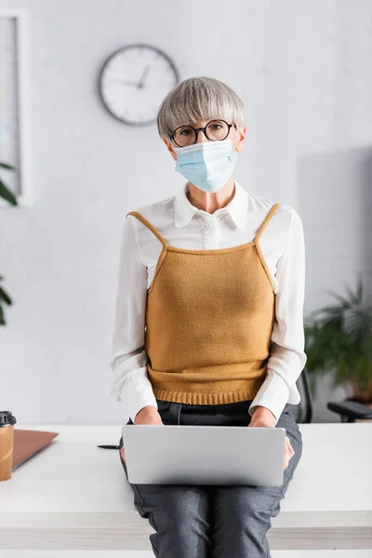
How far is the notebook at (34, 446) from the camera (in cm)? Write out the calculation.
Endpoints: (14, 435), (58, 435)
Actual size ≈ 10.1 cm
Size in the image = 58 - 14 = 44 px
Focal length ≈ 660 px
Depth = focal length * actual size / size in the image = 660 * 10.1 / 44 = 151.5 cm
